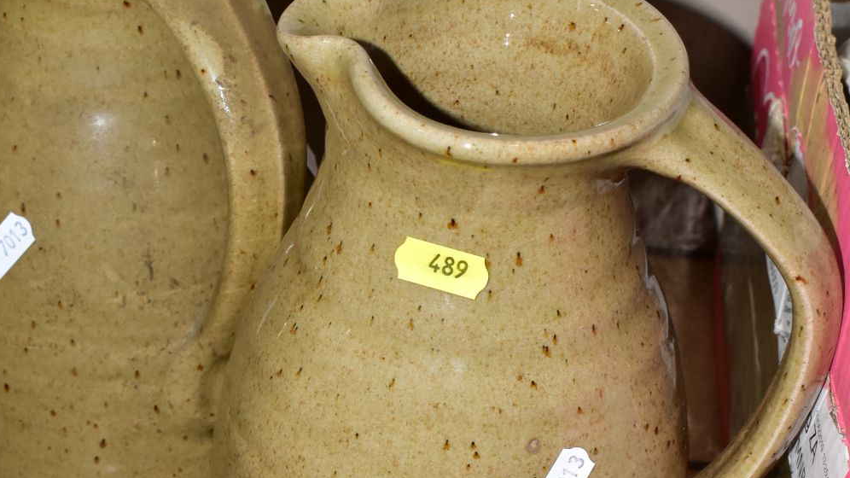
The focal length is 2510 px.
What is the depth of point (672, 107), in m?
0.862
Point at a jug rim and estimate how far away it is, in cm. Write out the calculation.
Position in the image: (492, 142)
Endpoints: (277, 29), (689, 96)
Apparent size = sqrt((689 - 277)^2 + (96 - 29)^2) = 417 px
Actual size ≈ 14.4 cm
Distance = focal length * actual size / apparent size = 2510 * 14.4 / 417 = 86.7 cm
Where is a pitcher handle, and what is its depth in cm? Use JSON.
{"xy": [231, 96], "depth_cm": 95.5}
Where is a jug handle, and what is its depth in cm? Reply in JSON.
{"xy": [812, 311], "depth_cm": 89.1}
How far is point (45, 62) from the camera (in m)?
0.995
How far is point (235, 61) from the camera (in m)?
0.955
